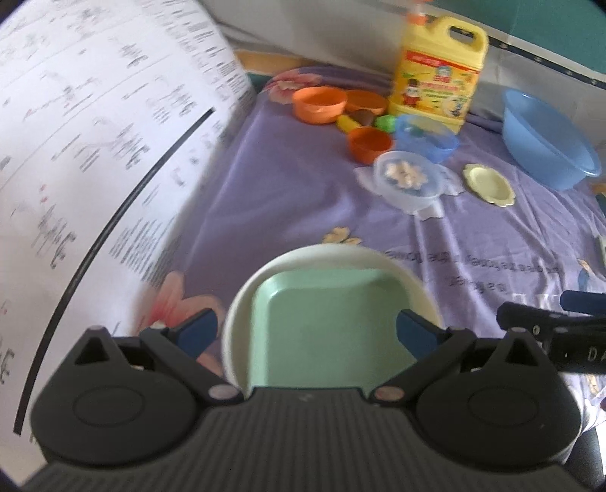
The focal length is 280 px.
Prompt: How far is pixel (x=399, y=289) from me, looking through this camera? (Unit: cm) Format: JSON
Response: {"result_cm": 24.7}

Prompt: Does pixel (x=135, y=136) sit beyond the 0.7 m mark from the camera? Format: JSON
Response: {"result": false}

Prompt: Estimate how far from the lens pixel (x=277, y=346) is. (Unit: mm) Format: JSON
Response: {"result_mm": 225}

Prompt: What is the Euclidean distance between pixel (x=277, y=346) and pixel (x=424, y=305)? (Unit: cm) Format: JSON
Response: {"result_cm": 13.5}

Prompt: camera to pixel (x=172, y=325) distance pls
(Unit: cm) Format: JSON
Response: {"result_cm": 24.6}

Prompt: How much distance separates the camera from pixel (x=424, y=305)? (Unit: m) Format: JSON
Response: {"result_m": 0.234}

